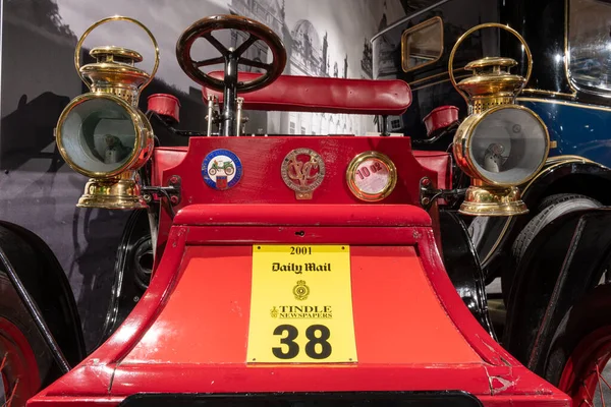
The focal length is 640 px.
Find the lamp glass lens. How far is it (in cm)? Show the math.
Position in the image: (508, 146)
Edges: (480, 172), (538, 119)
Apparent size = sqrt((538 - 480)**2 + (172 - 119)**2) = 79 px
Real size ~ 13.7 cm
Depth = focal length * real size / apparent size = 640 * 13.7 / 79 = 111.0 cm
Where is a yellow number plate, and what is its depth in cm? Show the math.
Position in the image: (301, 305)
Edges: (300, 246), (302, 362)
Apparent size = sqrt((302 - 300)**2 + (362 - 246)**2) = 116 px
Real size ~ 18.4 cm
Depth = focal length * real size / apparent size = 640 * 18.4 / 116 = 101.5 cm
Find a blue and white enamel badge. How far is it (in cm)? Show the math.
Position in the image: (221, 169)
Edges: (205, 157), (238, 181)
Apparent size = sqrt((238 - 205)**2 + (181 - 157)**2) = 41 px
Real size ~ 7.5 cm
Depth = focal length * real size / apparent size = 640 * 7.5 / 41 = 117.1 cm
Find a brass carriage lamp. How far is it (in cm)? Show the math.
Position in the image: (108, 124)
Edges: (106, 208), (114, 16)
Apparent size = sqrt((114 - 106)**2 + (208 - 16)**2) = 192 px
Real size ~ 33.2 cm
Depth = focal length * real size / apparent size = 640 * 33.2 / 192 = 110.7 cm
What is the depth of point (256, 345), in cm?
96.6
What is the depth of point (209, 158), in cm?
116.2
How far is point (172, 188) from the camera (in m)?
1.156
